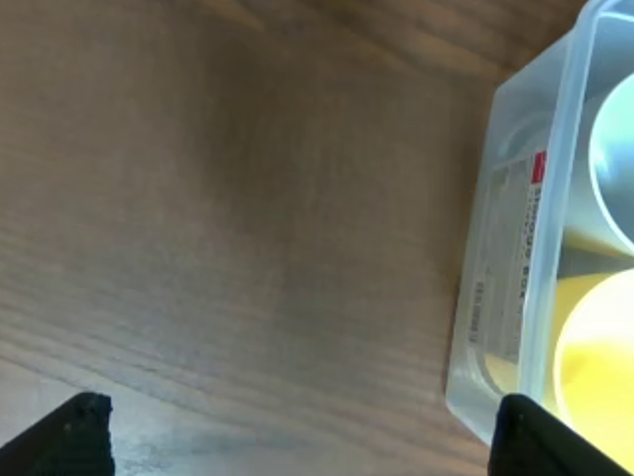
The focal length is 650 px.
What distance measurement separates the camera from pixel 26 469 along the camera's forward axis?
7.0cm

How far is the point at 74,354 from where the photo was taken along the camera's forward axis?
0.926ft

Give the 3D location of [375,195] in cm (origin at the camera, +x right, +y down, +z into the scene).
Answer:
(2.7, -2.1, 30.7)

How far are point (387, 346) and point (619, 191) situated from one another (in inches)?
5.03

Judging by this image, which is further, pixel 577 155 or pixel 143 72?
pixel 143 72

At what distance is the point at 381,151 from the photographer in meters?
0.308

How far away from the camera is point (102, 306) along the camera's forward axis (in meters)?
0.285

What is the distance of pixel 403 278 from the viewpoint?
309 mm

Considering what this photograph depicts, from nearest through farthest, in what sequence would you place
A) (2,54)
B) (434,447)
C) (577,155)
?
(577,155) < (2,54) < (434,447)

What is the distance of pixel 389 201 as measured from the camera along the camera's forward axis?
1.012 ft

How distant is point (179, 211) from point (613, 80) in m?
0.188

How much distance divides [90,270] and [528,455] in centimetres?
23.8

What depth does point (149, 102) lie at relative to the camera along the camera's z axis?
0.290 meters

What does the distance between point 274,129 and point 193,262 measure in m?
0.072

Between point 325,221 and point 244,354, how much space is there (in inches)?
2.81

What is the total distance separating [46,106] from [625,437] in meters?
0.270

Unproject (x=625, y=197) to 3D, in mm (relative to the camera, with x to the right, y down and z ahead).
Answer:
(138, -19, 292)

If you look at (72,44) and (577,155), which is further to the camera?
(72,44)

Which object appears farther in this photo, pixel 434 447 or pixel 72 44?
pixel 434 447

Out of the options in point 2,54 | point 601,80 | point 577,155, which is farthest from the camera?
point 2,54

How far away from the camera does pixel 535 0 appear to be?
1.061ft

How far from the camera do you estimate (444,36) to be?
315 millimetres

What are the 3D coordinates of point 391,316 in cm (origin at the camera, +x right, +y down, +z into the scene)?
(3.5, 3.6, 30.8)
